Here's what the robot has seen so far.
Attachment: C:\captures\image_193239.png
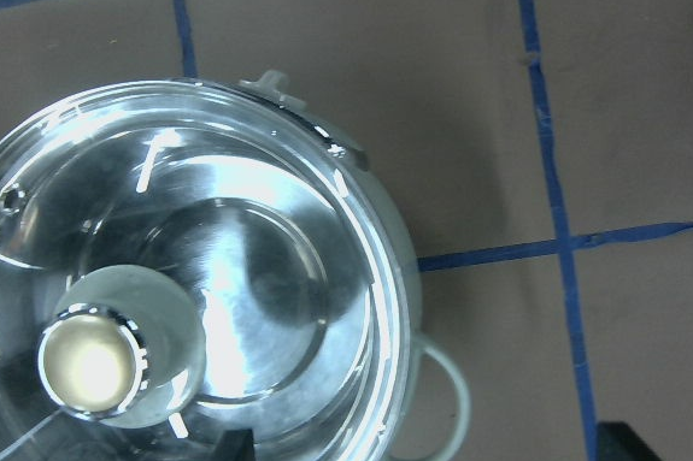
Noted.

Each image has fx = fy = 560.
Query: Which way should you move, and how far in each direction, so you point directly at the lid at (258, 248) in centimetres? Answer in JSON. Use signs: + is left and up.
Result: {"left_cm": 9.0, "up_cm": 3.3}
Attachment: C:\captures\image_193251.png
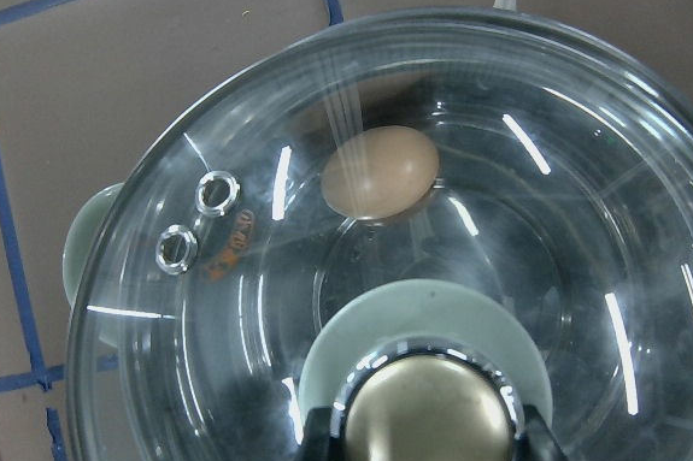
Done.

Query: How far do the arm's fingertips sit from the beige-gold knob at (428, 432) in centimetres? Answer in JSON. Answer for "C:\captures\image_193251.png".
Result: {"value_cm": 2.6}
